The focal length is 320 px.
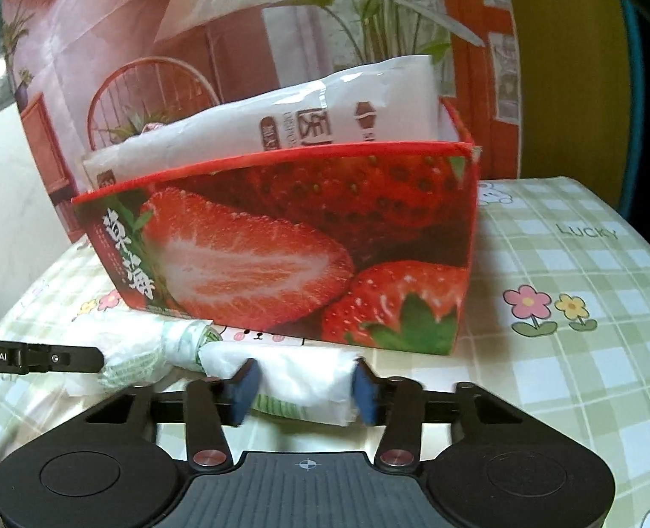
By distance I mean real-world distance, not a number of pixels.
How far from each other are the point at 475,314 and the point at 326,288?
0.374ft

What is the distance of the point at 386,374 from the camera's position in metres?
0.18

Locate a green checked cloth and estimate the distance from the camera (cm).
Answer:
(574, 354), 15.8 cm

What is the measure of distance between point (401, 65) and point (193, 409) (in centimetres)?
15.4

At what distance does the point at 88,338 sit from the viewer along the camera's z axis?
18.5 cm

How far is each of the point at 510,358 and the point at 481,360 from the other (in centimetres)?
2.1

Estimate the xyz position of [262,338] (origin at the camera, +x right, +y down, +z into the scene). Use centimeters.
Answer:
(-4.5, 5.3, 22.1)

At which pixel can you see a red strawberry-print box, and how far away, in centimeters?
(276, 248), 17.3 centimeters

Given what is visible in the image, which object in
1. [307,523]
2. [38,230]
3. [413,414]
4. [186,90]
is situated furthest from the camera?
[38,230]

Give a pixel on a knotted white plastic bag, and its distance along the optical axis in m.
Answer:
(302, 371), 0.129 m

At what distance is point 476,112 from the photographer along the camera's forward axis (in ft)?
1.38

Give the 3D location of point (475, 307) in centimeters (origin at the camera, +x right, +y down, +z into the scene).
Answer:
(11.2, 3.0, 21.5)

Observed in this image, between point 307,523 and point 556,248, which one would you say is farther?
point 556,248

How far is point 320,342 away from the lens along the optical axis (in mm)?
211

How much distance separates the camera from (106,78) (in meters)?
0.48

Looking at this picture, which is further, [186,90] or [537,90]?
[186,90]

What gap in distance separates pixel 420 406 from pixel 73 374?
0.739 feet

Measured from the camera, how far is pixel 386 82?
12.5 cm

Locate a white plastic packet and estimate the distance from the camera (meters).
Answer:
(319, 115), 0.137 meters

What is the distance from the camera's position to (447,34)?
359 millimetres

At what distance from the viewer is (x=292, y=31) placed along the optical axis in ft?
1.33
